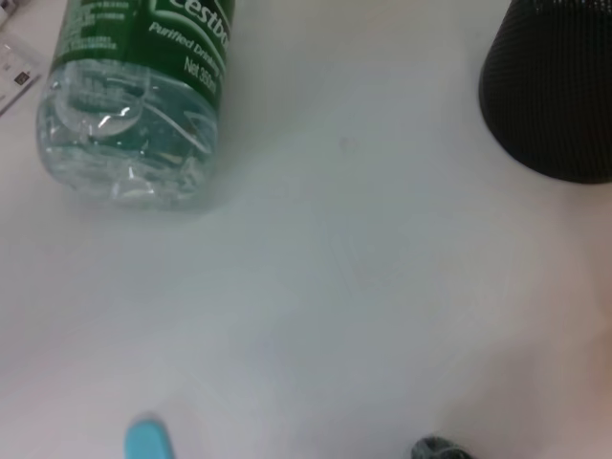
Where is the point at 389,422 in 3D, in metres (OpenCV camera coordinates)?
(0.027, 0.067, 0.203)

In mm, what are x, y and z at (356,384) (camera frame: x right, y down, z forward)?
(16, 55, 207)

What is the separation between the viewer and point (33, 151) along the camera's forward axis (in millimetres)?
239

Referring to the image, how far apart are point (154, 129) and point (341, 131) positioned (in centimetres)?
8.3

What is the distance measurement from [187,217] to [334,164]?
6.2 cm

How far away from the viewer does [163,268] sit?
22.3 centimetres

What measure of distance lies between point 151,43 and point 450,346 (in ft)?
0.480

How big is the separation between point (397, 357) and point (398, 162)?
0.078 m

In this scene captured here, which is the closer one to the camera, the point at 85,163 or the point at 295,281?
the point at 85,163

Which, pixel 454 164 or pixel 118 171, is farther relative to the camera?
pixel 454 164

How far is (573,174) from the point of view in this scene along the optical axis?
0.225 metres

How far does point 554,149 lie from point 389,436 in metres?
0.119

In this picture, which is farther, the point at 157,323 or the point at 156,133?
the point at 157,323

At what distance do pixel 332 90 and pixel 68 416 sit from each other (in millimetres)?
162

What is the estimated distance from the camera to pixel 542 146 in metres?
0.217

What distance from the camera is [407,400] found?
8.09 inches

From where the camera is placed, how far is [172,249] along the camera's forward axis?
0.738ft

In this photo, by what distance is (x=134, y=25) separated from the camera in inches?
7.38

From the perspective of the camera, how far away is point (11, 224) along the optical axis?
0.229m

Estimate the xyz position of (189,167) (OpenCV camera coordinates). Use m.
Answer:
(-0.042, -0.022, 0.199)

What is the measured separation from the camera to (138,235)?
22.7 centimetres
